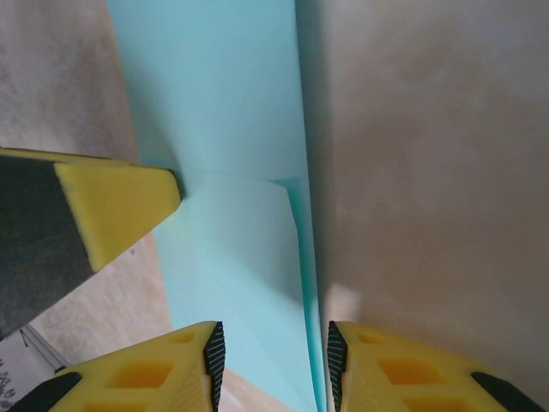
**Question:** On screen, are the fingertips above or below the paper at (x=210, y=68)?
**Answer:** Below.

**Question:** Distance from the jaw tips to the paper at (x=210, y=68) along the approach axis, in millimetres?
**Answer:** Around 45 mm.

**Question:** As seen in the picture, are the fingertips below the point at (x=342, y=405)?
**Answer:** No.

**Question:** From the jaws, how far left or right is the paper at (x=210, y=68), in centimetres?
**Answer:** Left 2.0 cm.

